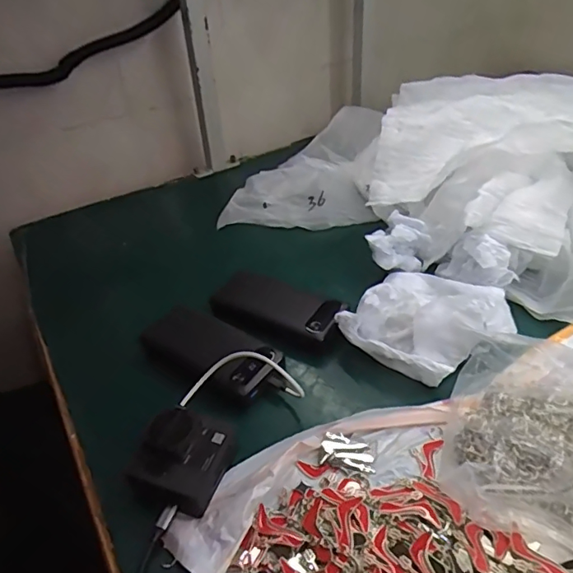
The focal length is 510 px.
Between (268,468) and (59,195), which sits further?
(59,195)

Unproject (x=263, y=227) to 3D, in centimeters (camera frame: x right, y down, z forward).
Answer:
(-3.7, -9.2, 79.1)

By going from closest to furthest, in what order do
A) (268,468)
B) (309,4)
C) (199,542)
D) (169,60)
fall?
(199,542)
(268,468)
(169,60)
(309,4)

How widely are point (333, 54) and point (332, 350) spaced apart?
2.456 feet

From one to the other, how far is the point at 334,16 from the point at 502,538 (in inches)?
38.17

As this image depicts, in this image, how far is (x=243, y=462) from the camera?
0.453 metres

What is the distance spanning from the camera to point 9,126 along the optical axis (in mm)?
802

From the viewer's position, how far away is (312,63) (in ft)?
3.469

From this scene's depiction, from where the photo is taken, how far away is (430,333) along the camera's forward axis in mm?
512

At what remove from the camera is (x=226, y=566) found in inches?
14.59

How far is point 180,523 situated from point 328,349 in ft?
0.774

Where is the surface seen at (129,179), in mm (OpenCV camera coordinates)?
(-317, -217, 1026)

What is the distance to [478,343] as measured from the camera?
1.700 feet

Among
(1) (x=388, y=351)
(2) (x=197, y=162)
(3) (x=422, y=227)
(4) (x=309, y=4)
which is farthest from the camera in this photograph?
(2) (x=197, y=162)

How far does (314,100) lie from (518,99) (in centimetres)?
50.2

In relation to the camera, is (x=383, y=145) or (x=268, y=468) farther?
(x=383, y=145)

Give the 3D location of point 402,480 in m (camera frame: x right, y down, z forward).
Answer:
(0.098, 0.164, 0.429)

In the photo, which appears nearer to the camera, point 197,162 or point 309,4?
point 309,4

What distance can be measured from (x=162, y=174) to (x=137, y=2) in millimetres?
315

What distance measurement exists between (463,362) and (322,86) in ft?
2.545

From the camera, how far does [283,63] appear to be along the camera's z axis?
1.032 meters

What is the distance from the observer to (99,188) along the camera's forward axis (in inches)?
39.31

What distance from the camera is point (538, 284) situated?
2.010 ft
